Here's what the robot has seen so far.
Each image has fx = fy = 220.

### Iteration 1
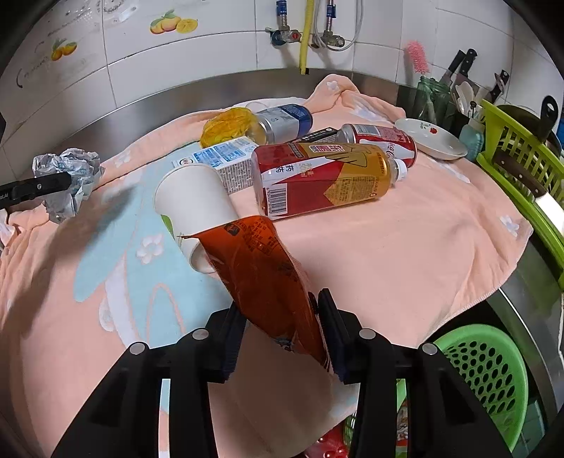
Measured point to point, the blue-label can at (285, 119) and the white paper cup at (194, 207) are 215 mm apart.
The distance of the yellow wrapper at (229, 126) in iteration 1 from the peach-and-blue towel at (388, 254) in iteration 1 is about 259 mm.

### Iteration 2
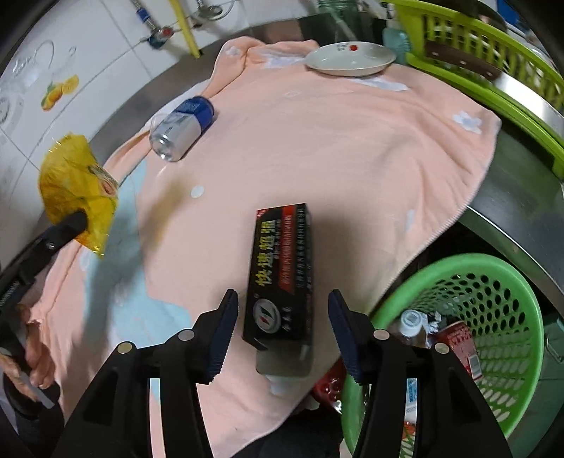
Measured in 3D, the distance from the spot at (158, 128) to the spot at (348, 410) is 422 mm.
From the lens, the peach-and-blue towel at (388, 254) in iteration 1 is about 190 mm away.

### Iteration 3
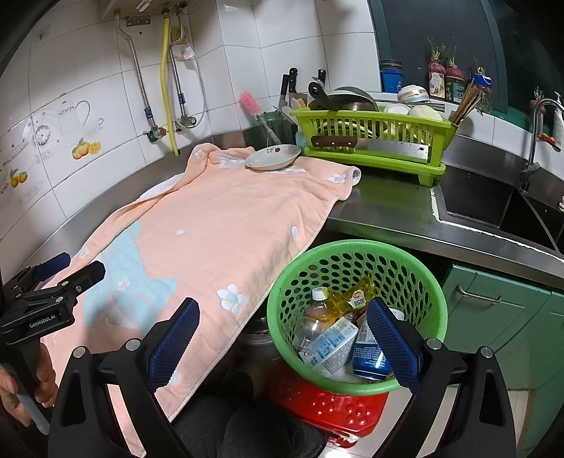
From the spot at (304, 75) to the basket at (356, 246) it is 724 mm.
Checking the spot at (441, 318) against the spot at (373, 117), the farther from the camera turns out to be the spot at (373, 117).
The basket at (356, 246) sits 379 mm from the camera.
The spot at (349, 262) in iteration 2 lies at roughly 164 mm from the camera.
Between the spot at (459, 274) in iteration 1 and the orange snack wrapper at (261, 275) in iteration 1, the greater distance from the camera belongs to the spot at (459, 274) in iteration 1.
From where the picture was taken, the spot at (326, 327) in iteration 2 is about 148 mm away.
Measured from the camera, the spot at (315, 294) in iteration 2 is 161 mm away.
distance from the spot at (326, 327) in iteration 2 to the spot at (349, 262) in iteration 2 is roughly 54 mm
